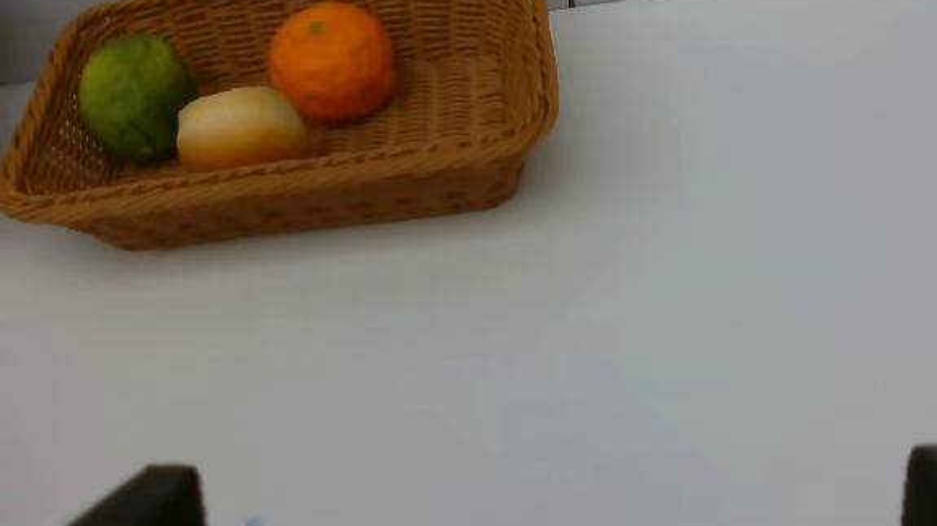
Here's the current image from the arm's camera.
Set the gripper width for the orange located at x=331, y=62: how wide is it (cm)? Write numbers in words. seven centimetres
